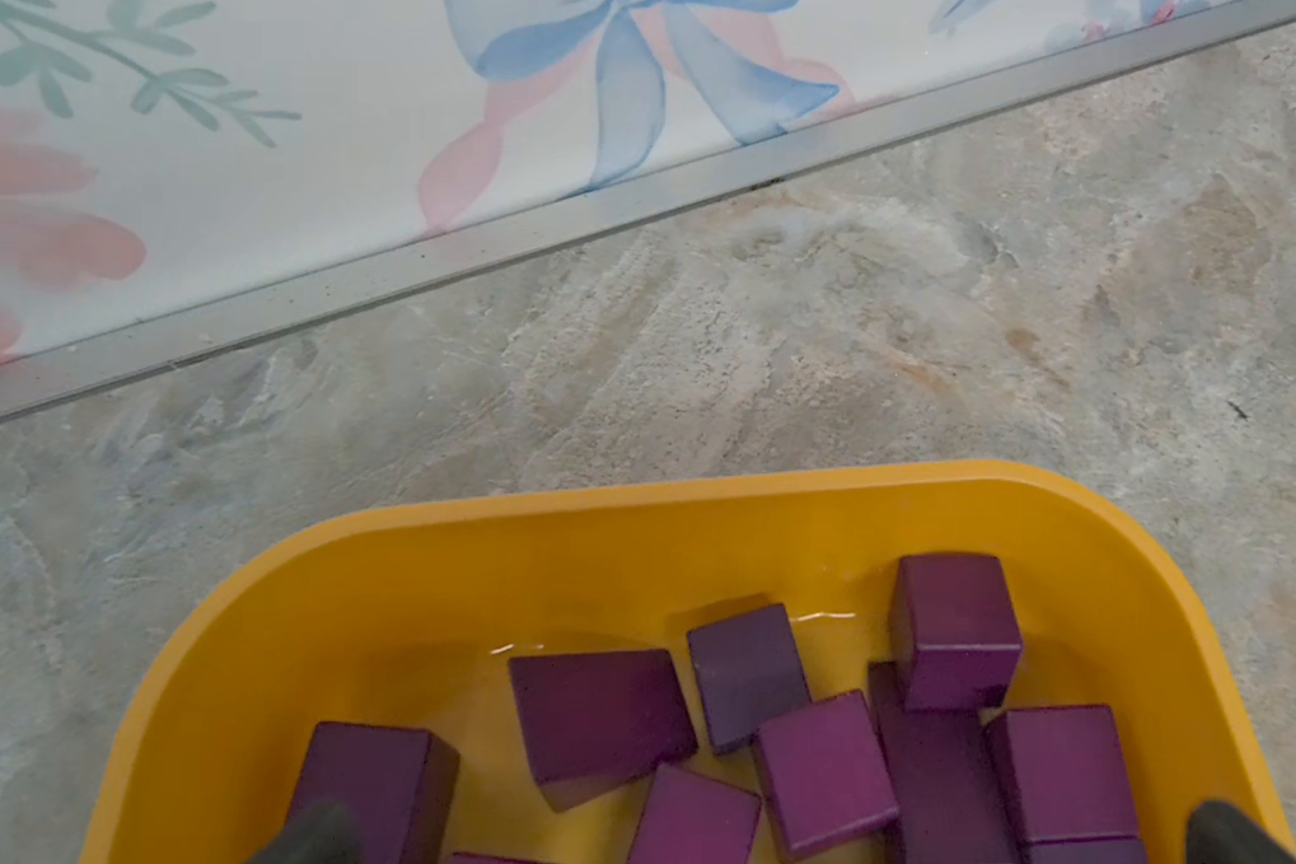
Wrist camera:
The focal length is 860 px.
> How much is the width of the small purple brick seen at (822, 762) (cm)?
3.1
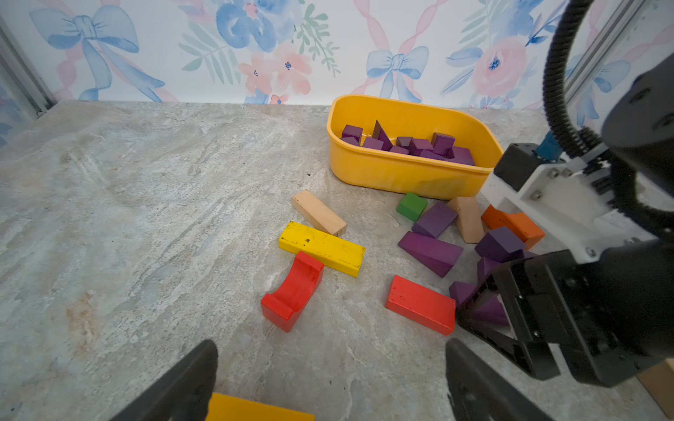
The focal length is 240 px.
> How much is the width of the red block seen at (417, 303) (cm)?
3.1
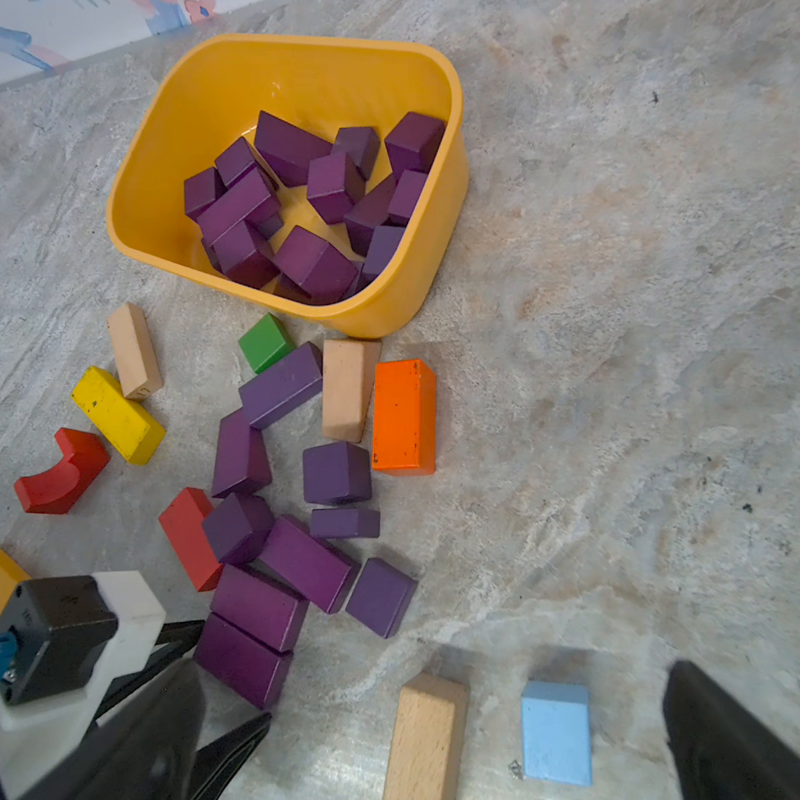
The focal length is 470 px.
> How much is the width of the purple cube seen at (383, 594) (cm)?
3.3
